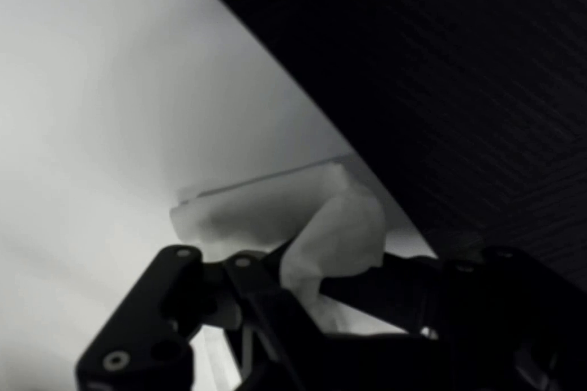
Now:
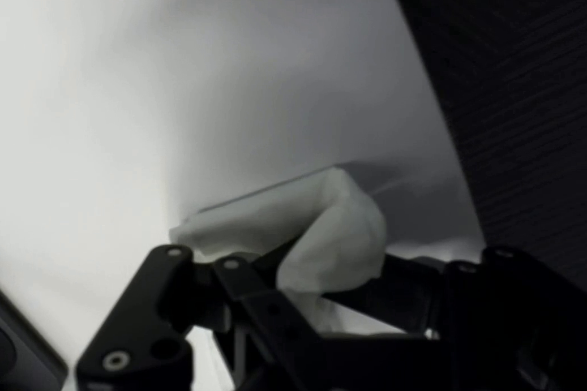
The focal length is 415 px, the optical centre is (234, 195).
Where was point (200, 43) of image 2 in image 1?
out of view
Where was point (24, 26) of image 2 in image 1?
out of view
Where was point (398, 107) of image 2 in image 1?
out of view
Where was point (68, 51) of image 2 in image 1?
out of view
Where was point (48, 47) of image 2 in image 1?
out of view
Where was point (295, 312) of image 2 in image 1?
on the gripper
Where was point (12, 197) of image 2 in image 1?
out of view
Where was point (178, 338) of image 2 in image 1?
on the gripper
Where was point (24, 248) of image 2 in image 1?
out of view
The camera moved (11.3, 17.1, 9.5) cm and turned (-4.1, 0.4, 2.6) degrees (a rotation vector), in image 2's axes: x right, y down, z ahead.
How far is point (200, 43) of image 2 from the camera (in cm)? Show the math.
Match in image 1: out of view, so can't triangulate
Depth ≈ 13.0 cm
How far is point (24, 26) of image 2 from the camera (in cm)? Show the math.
Match in image 1: out of view, so can't triangulate
Depth ≈ 12.8 cm
